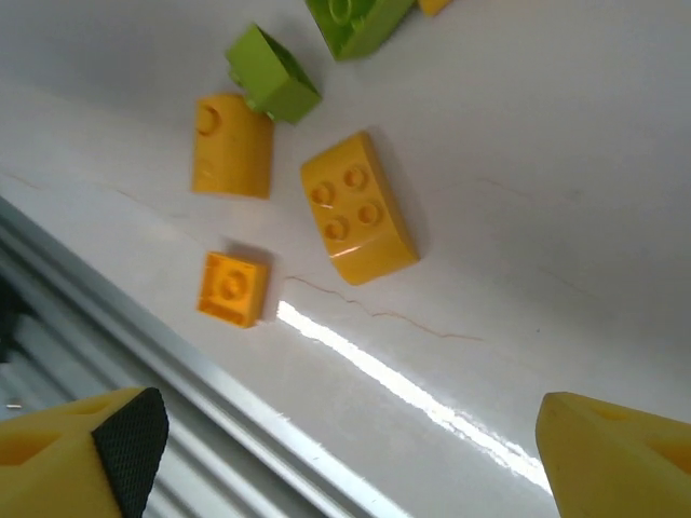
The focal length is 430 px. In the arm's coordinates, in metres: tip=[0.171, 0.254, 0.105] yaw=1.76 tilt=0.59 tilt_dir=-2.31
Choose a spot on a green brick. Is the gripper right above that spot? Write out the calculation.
Green brick: at (279, 91)
Where the gripper would land: (431, 337)
Error right in the image ≈ -0.059 m
Error up in the image ≈ 0.104 m
Image right, in the arm's axes = (cos(yaw), sin(yaw)) = (cos(1.76), sin(1.76)) = (-0.188, 0.982)
Image up, in the arm's axes = (-sin(yaw), cos(yaw)) = (-0.982, -0.188)
Move = error right · image right + error up · image up = -0.059 · (-0.188, 0.982) + 0.104 · (-0.982, -0.188) = (-0.091, -0.077) m
Goal = tip + move = (0.171, 0.254) + (-0.091, -0.077) = (0.080, 0.177) m
Distance to move = √((-0.091)² + (-0.077)²) = 0.119 m
Lined up (within 0.02 m)? 0.119 ≥ 0.02, so no
